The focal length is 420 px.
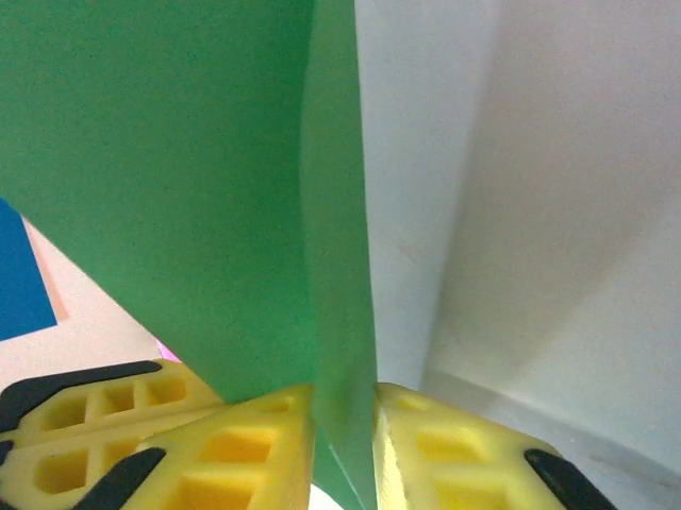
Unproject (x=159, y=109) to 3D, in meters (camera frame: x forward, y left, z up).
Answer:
(0.083, 0.036, 0.029)

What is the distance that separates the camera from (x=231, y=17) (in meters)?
0.085

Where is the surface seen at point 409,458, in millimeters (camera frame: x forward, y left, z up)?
(61, -10, -30)

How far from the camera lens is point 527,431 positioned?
95 mm

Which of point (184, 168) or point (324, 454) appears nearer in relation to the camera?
point (184, 168)

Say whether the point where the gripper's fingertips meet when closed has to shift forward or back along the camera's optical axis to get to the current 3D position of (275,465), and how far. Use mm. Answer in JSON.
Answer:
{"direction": "back", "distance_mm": 34}

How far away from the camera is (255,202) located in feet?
0.302

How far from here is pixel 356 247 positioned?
0.114 m

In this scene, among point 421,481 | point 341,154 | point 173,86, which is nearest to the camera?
point 421,481

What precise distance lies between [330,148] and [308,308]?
0.039m

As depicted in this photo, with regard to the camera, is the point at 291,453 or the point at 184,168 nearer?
the point at 291,453

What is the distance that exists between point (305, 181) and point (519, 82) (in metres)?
0.048

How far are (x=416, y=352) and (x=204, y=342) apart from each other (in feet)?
0.198

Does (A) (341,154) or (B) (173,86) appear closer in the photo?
(B) (173,86)

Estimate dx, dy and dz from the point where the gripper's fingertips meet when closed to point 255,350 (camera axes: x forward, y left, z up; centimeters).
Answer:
(0.4, 2.1, 1.1)

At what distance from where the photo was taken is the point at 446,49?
87mm

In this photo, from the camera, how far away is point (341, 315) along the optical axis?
0.356ft

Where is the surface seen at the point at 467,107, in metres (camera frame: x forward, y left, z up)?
(0.086, -0.027, 0.031)

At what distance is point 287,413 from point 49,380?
0.274 ft

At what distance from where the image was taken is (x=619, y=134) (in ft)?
0.212

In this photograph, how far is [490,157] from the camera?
85mm

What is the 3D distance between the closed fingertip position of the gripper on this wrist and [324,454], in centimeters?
2.5

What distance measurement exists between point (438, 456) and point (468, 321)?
3.7cm

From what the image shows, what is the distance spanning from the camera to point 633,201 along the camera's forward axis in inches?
2.58

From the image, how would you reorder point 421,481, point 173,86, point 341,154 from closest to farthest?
point 421,481 < point 173,86 < point 341,154

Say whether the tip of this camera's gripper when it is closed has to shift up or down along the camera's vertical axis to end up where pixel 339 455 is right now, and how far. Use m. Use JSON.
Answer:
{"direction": "down", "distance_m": 0.018}

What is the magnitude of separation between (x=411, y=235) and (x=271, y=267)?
1.52 inches
